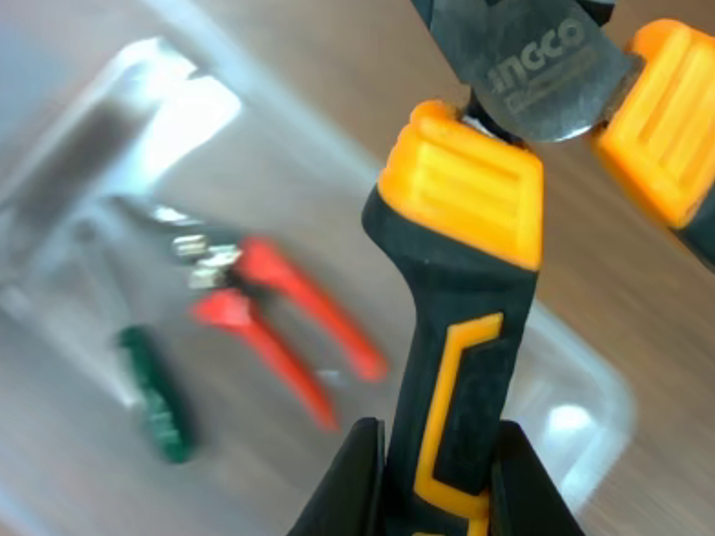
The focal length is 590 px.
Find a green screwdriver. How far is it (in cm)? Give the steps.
Position in the image: (166, 425)
Edges: (100, 236), (180, 461)
Span in the image = √((180 - 100)² + (461 - 236)²) = 239 px
Actual span ≈ 12.6 cm
Depth = focal length × actual span / span in the image = 590 × 12.6 / 239 = 31.1 cm
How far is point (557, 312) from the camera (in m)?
0.32
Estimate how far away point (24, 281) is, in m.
0.31
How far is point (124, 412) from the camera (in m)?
0.31
